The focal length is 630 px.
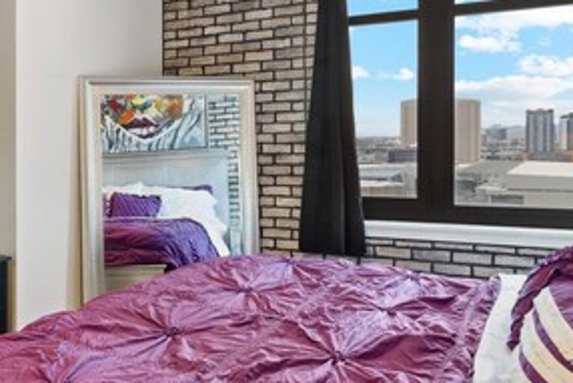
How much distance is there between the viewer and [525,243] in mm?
3493

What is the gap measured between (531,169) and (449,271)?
681mm

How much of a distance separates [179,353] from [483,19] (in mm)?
2763

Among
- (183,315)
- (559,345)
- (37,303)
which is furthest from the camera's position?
(37,303)

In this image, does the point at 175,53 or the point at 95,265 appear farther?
the point at 175,53

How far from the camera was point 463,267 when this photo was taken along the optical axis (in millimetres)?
3637

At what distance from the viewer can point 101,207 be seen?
3356 millimetres

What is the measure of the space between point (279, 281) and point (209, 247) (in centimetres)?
141

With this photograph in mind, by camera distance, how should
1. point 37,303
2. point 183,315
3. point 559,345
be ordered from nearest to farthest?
point 559,345 → point 183,315 → point 37,303

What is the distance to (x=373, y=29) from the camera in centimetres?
384

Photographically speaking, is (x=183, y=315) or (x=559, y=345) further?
(x=183, y=315)

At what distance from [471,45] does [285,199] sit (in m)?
1.34

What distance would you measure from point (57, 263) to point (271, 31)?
6.20 ft

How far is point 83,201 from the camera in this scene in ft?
10.9

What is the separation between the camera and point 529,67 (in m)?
3.56

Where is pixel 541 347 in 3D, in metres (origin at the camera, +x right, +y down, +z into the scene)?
(0.48, 0.30, 1.37)

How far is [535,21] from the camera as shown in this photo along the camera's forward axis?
3.54 meters

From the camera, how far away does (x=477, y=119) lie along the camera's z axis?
145 inches

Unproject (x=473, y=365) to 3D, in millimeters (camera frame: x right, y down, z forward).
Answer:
(421, 403, 1601)

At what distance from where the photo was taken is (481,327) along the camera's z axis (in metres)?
1.94

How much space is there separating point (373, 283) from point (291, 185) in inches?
62.8

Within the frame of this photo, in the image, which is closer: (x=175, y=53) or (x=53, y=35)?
(x=53, y=35)

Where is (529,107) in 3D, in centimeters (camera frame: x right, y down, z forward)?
(123, -45, 357)
